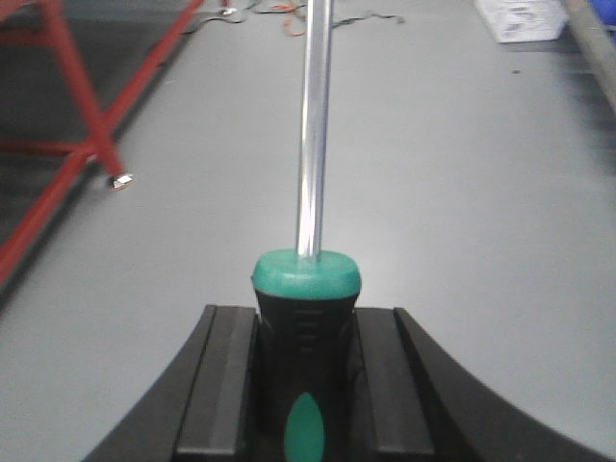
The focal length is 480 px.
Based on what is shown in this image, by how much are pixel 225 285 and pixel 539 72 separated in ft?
5.483

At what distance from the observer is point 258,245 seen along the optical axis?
4.847 feet

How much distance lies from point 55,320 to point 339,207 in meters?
0.902

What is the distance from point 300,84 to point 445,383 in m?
2.042

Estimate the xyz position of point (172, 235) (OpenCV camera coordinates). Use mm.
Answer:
(-430, 67, 1519)

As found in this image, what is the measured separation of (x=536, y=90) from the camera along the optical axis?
6.627 ft

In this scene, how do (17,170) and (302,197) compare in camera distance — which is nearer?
(302,197)

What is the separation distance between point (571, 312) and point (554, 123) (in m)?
0.867

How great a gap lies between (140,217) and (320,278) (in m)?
1.574

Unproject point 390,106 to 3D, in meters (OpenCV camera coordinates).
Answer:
(0.338, -0.443, 1.958)

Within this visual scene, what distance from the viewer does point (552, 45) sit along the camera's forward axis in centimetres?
227.3

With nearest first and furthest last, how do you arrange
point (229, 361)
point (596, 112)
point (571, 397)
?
point (229, 361) < point (571, 397) < point (596, 112)

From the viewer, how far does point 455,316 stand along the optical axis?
130.7cm

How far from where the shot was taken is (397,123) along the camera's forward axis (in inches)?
74.17

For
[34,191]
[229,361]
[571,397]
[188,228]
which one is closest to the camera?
[229,361]

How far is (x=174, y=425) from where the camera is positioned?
7.9 centimetres

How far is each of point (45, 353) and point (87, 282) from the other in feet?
0.739

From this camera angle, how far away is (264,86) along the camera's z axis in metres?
2.076

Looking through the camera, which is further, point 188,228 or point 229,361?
point 188,228

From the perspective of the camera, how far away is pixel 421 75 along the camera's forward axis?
83.09 inches

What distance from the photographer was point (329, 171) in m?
1.688

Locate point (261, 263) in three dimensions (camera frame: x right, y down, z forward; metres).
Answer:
(-0.011, 0.012, 0.112)

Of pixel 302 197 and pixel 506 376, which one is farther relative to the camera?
pixel 506 376
